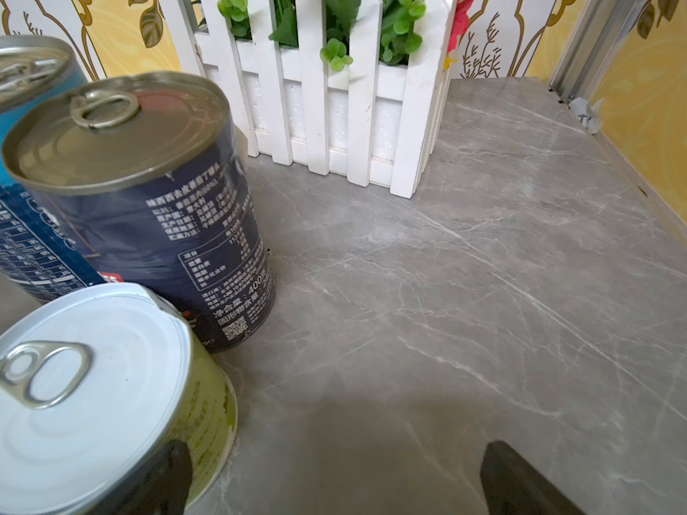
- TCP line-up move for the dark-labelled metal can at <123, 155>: left by 6.9 cm, then up by 7.6 cm
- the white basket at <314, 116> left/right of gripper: left
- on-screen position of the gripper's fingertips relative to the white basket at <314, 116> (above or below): below
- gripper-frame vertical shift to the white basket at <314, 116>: up by 8.5 cm
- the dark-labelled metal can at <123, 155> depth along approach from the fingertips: 4.5 cm
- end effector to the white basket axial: 20.3 cm
